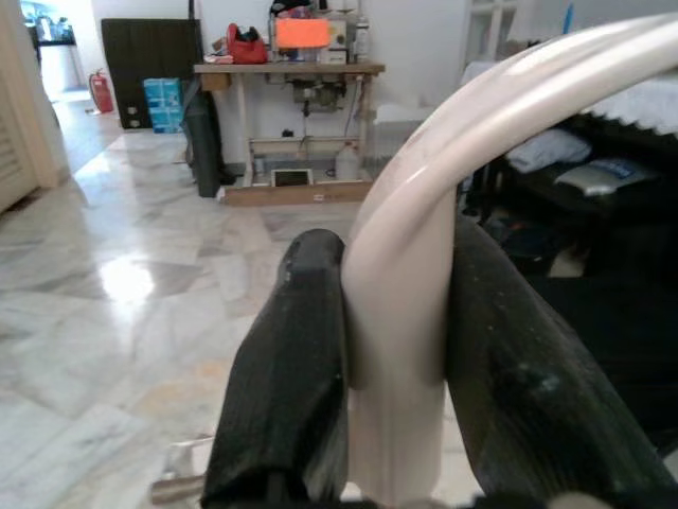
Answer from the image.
[request] what depth is the dustpan handle near column 423, row 265 at
Answer in a sentence.
[reply] The dustpan handle near column 423, row 265 lies at roughly 2.7 inches from the camera.
[request] So how far away from us is the point at column 409, row 463 in this picture? Answer in a sentence.
[reply] The scene depth at the point at column 409, row 463 is 3.6 inches.
[request] Need depth of the point at column 434, row 198 from the camera. Answer in a sentence.
[reply] In camera coordinates, the point at column 434, row 198 has a depth of 2.4 inches.
[request] Need depth of the point at column 120, row 452 from the camera. Answer in a sentence.
[reply] In camera coordinates, the point at column 120, row 452 has a depth of 37.3 inches.
[request] Is the point at column 63, row 408 nearer than 100 inches to the camera or not?
[reply] yep
